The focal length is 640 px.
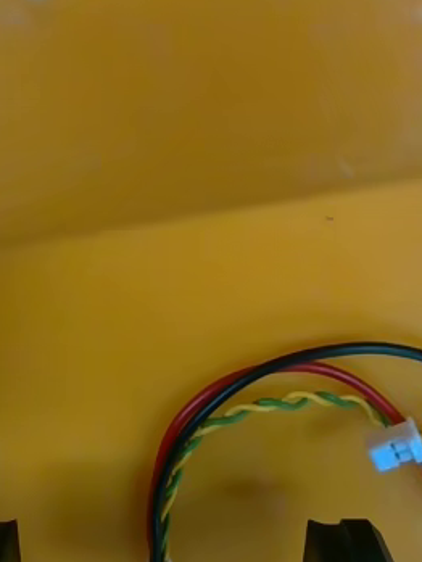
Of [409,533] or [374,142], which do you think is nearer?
[374,142]

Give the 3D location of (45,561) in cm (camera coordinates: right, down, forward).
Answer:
(-3.1, 5.3, 12.3)

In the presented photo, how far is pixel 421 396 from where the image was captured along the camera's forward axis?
11.3cm

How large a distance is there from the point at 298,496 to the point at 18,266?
2.57 inches

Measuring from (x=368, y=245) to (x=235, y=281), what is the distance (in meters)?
0.021

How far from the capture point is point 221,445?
11.5 centimetres

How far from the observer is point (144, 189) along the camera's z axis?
0.310 feet

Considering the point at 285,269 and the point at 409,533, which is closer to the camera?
the point at 285,269

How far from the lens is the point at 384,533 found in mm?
124

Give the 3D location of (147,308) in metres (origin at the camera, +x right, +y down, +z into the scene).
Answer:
(-0.010, 0.004, 0.104)

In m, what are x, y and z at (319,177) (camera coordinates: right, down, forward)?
(0.016, -0.016, 0.096)

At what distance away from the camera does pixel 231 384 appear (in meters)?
0.108

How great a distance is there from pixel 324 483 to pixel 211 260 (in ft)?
0.157

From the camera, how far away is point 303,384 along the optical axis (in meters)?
0.111

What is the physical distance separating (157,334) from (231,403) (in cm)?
1.8

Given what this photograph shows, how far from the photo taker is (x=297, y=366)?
10.8cm

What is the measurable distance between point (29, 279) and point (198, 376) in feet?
0.106

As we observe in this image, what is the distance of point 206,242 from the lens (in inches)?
3.93

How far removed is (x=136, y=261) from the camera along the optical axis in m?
0.100
